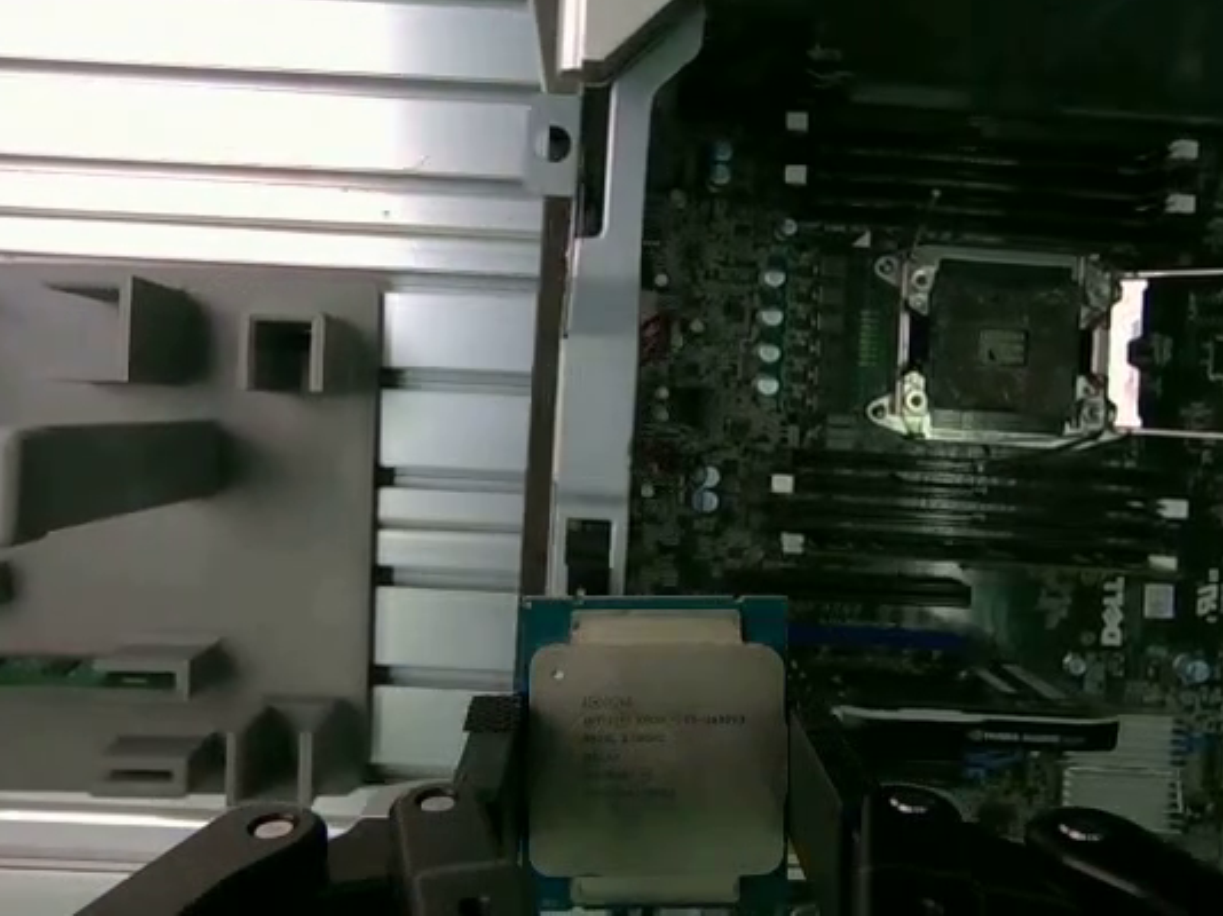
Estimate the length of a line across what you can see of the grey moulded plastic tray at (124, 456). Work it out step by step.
True span ≈ 19.5 cm
Opposite edges: (112, 792), (127, 266)
Span in the image = sqrt((127 - 112)^2 + (792 - 266)^2) = 526 px
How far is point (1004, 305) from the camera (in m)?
0.351
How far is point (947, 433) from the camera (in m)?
0.350
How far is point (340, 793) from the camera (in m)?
0.349
